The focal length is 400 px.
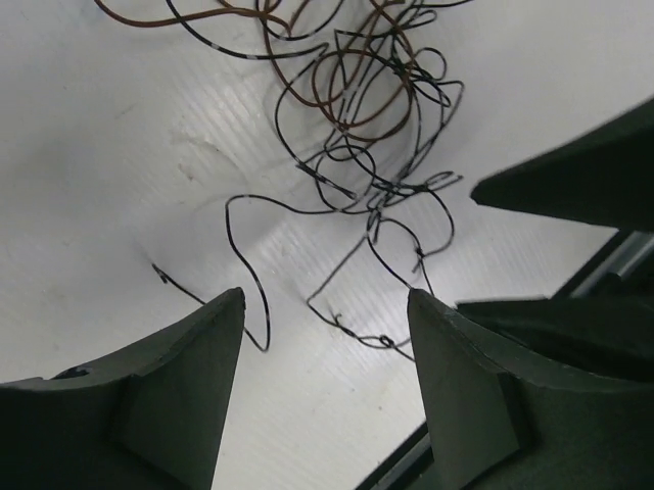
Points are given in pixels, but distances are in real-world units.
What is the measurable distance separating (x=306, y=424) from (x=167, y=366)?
0.613 ft

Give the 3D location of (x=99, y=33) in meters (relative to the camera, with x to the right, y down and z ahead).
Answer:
(-0.088, -0.084, 0.152)

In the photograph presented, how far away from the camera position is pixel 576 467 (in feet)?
0.18

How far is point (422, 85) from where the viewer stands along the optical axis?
21.3 cm

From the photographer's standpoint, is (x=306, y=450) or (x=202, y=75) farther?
(x=306, y=450)

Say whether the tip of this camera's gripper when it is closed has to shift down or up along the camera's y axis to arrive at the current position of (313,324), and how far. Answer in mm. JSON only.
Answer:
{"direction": "down", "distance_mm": 24}

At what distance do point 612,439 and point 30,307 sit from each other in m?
0.20

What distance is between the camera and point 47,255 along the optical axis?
166 millimetres

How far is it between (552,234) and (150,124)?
0.879 feet

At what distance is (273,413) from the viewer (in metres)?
0.23

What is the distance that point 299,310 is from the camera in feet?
0.73

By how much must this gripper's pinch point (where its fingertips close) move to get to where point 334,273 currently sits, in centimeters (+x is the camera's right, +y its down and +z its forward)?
(0.5, -0.5, 7.5)

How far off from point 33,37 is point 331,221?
0.14 m

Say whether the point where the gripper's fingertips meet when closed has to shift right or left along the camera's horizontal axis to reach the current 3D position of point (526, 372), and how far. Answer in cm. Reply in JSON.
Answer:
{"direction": "right", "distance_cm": 3.8}

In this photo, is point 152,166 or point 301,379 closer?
point 152,166

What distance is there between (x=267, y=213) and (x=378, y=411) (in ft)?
0.52

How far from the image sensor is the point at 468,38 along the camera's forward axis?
0.22 meters

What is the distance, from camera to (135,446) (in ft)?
0.22

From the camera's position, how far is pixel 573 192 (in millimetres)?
158

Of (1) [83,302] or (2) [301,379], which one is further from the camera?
(2) [301,379]

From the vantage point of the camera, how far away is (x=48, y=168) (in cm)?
15.8

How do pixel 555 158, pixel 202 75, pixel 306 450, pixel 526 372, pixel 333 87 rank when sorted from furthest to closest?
pixel 306 450 > pixel 333 87 > pixel 202 75 > pixel 555 158 > pixel 526 372

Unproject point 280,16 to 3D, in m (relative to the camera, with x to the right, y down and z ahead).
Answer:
(-0.022, -0.104, 0.176)

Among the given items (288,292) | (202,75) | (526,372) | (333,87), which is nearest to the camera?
(526,372)

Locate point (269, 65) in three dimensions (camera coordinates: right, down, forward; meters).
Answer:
(-0.027, -0.084, 0.180)

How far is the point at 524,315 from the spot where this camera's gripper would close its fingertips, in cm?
6.8

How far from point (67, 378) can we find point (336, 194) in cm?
16.0
